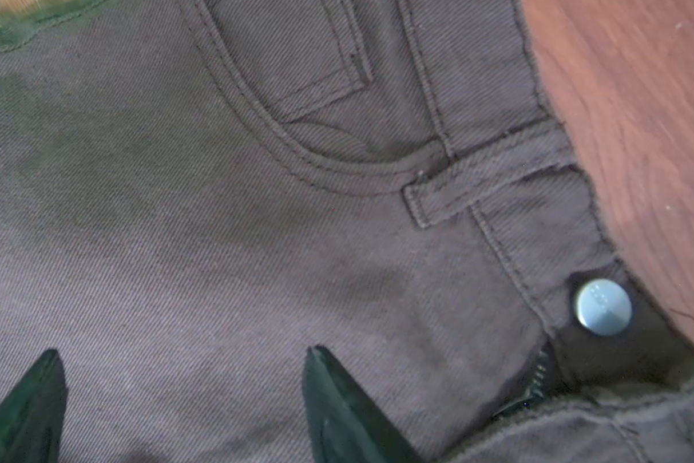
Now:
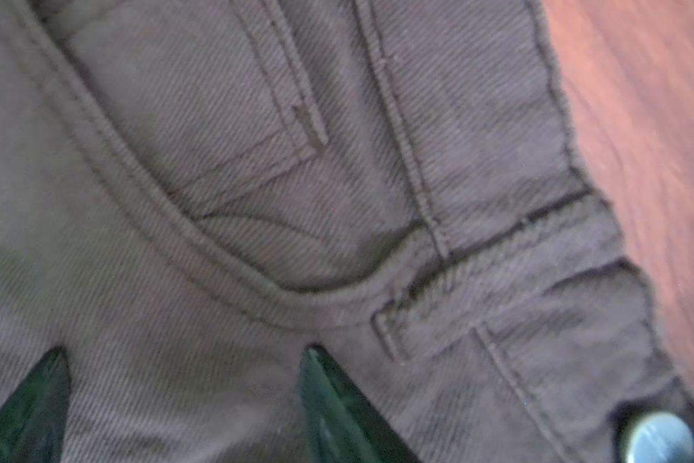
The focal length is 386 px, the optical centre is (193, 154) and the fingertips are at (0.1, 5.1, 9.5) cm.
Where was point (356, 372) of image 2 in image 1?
[388, 228]
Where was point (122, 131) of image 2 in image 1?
[239, 65]
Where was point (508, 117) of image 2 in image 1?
[494, 67]
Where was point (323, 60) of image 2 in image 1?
[372, 26]
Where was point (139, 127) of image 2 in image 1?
[251, 62]
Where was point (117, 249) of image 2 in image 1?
[227, 136]
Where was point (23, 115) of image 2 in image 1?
[179, 52]
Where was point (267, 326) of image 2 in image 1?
[328, 191]
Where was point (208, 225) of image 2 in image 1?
[289, 126]
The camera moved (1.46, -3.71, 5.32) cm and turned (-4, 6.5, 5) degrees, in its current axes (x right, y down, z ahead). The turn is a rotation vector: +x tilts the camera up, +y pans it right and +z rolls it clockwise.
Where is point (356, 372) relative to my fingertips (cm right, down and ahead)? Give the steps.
Match in image 1: (388, 228)
Lens distortion: small
With the camera's turn undone = (388, 228) rotated by (4, -6.5, -5) degrees = (338, 183)
Disparity in y = 183 − 372 = -189 px
Pixels from centre = 183 − 154 = 29 px
Depth = (focal length × move down − pixels from centre × move ahead) ÷ disparity = (386 × (-3.71) − 29 × 5.32) ÷ (-189) = (-1432.06 − 154.28) ÷ (-189) = -1586.34 ÷ (-189) = 8.4 cm
Right of the camera ≈ 3.5 cm
Down from the camera ≈ 4.4 cm
From the fingertips = (right, down, depth) − fingertips = (3.5, 4.4, 8.4) − (0.1, 5.1, 9.5) = (3.4, -0.7, -1.1) cm
Between the fingers? maybe
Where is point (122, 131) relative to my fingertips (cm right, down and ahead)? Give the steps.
Match in image 1: (239, 65)
Lens distortion: small
With the camera's turn undone = (239, 65) rotated by (4, -6.5, -5) degrees = (186, 35)
Disparity in y = 35 − 131 = -96 px
Pixels from centre = 35 − 154 = -119 px
Depth = (focal length × move down − pixels from centre × move ahead) ÷ disparity = (386 × (-3.71) − (-119) × 5.32) ÷ (-96) = (-1432.06 − (-633.08)) ÷ (-96) = -798.98 ÷ (-96) = 8.3 cm
Right of the camera = (x − centre x) × depth ÷ focal length = (122 − 193) × 8.3 ÷ 386 = -1.5 cm
Down from the camera = (y − centre y) × depth ÷ focal length = (131 − 154) × 8.3 ÷ 386 = -0.5 cm
From the fingertips = (right, down, depth) − fingertips = (-1.5, -0.5, 8.3) − (0.1, 5.1, 9.5) = (-1.6, -5.6, -1.2) cm
Between the fingers? no
